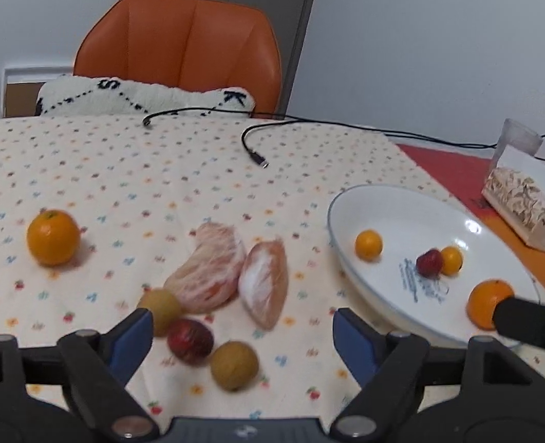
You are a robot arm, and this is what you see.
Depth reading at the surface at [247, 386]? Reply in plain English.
Depth: 7.9in.
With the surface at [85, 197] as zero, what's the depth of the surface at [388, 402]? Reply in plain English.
Depth difference is -9.3in.
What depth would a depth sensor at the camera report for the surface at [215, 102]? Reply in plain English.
It's 30.3in away.
